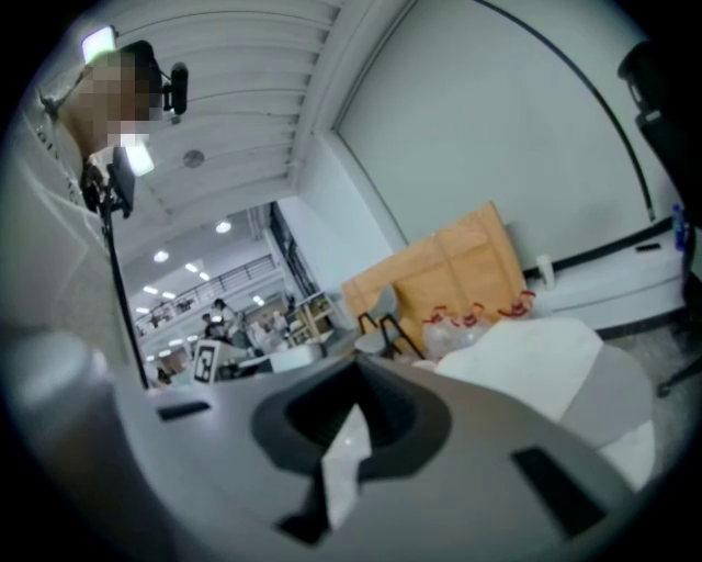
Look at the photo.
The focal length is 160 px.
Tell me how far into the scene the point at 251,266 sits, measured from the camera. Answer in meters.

6.04 m or so.

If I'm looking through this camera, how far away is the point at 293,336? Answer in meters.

2.08 m or so.

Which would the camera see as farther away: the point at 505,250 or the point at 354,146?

Farther: the point at 354,146

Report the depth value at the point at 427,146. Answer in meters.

It's roughly 0.96 m from the lens.

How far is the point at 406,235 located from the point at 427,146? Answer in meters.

approx 0.75 m

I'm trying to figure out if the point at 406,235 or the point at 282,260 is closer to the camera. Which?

The nearer one is the point at 406,235.

